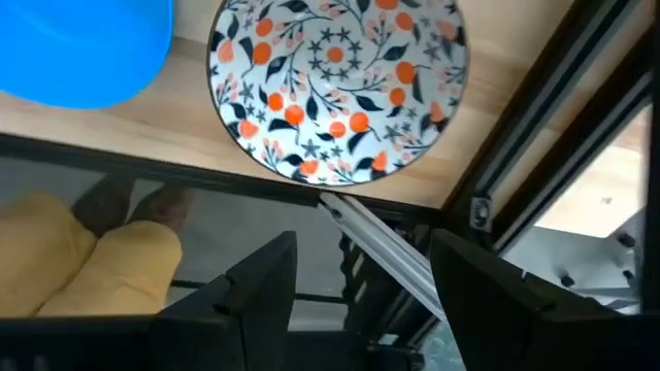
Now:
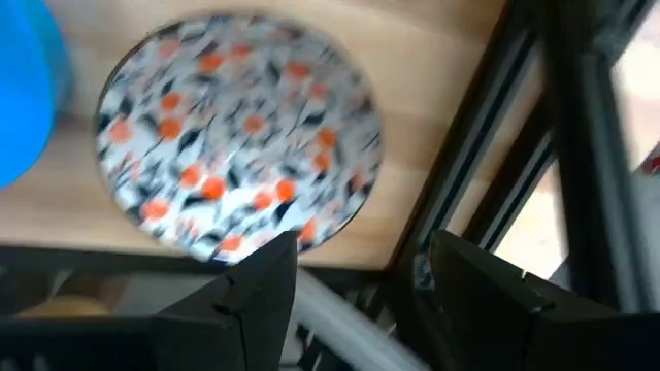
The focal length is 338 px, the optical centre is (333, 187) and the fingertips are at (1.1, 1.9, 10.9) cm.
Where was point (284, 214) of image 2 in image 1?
[358, 143]
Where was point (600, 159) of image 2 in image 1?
out of view
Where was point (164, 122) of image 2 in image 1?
[257, 47]
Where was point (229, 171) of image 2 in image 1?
[308, 100]
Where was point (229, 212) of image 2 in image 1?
[308, 137]
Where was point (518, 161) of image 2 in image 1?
[598, 111]
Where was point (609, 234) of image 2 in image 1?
out of view
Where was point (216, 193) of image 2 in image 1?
[297, 119]
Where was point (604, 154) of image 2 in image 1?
out of view
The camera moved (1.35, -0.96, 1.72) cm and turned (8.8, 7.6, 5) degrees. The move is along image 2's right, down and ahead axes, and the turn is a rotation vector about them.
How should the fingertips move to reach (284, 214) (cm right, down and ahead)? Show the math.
Same point in image 1: (358, 143)
Lens distortion: small
Corrected for the turn = (358, 143) rotated by (-8.8, -7.6, -5) degrees = (311, 195)
Parallax in x = 311 - 284 = 27 px
Pixels from centre = 311 - 333 = -22 px
Depth = (focal length * move right - pixels from centre * move ahead) / parallax = (338 * 1.35 - (-22) * 1.72) / 27 = (456.3 - (-37.84)) / 27 = 494.14 / 27 = 18.3 cm
Right of the camera = (x - centre x) * depth / focal length = (284 - 333) * 18.3 / 338 = -2.7 cm
Down from the camera = (y - centre y) * depth / focal length = (214 - 187) * 18.3 / 338 = 1.5 cm
Offset = (right, down, depth) - fingertips = (-2.7, 1.5, 18.3) - (1.1, 1.9, 10.9) = (-3.8, -0.4, 7.4) cm
If I closed now, would that point be between the fingertips? no
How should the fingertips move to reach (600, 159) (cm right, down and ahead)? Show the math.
Same point in image 1: out of view, so can't triangulate
Depth: about 12.8 cm
Right of the camera: about 10.3 cm
Down from the camera: about -1.1 cm
Offset = (right, down, depth) - fingertips = (10.3, -1.1, 12.8) - (1.1, 1.9, 10.9) = (9.2, -3.0, 1.9) cm
If I closed now, would that point be between the fingertips? no
